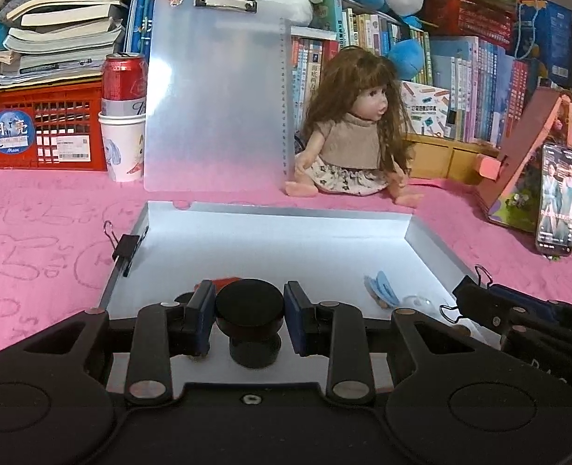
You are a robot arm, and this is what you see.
I'd like to know the distance between the surface at (172, 248) and the round black cap at (250, 304). Report lengths in cm. 19.1 cm
I'd like to know which is nearer the camera: the doll at (351, 130) or the blue clip at (381, 286). the blue clip
How far is the shallow white tray at (277, 232) to the blue clip at (381, 286) (cm)? 12.5 cm
Need depth of the shallow white tray at (277, 232) from the camera. Report lengths in cm. 36.4 cm
Depth to the black binder clip at (125, 246), please. Report lengths in cm. 25.1 cm
What depth would a depth sensor at the camera report for the round black cap at (250, 304) (cm)? 14.8 cm
